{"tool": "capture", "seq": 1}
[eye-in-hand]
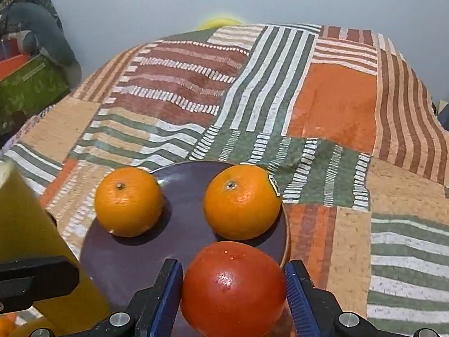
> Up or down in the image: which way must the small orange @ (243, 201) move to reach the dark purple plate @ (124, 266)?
down
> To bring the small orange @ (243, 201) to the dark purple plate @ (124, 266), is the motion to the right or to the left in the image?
left
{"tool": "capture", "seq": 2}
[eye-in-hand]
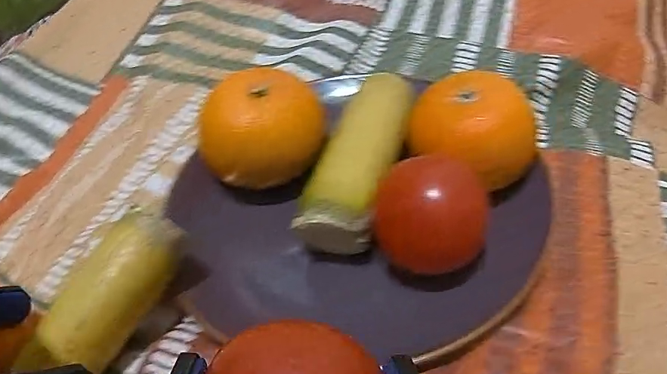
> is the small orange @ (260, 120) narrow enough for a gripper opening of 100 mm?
yes
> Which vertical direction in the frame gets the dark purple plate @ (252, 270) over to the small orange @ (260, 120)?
up
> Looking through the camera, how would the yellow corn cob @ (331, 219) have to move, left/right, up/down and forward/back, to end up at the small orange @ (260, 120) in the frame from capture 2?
31 mm to the left, 49 mm up, 24 mm forward
